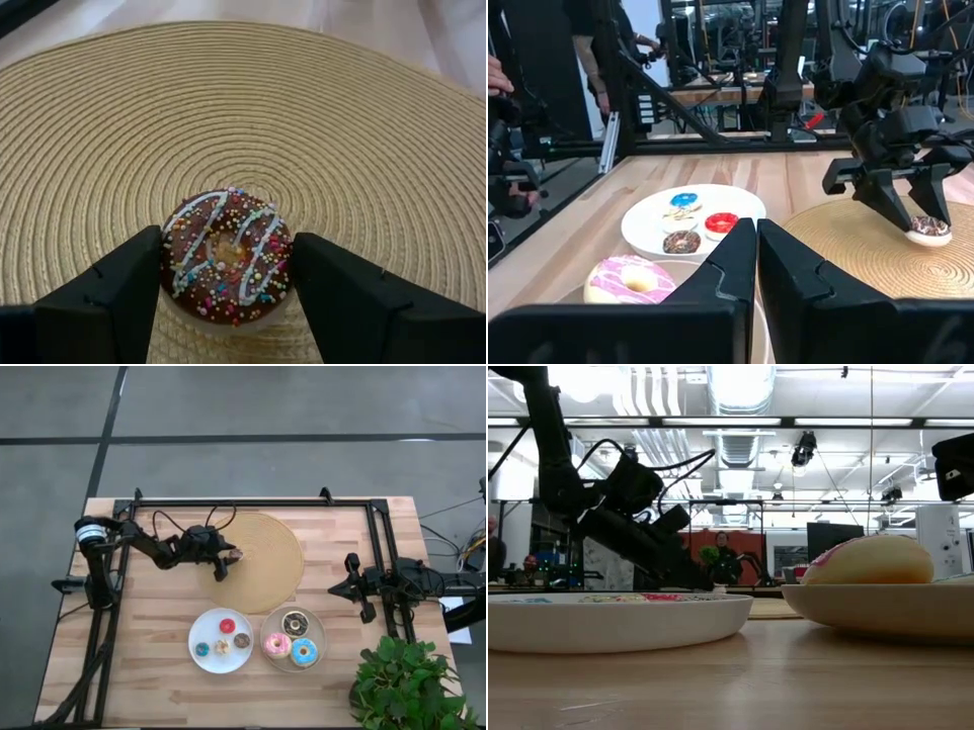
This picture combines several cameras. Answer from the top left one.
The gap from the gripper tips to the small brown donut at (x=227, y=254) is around 6 mm.
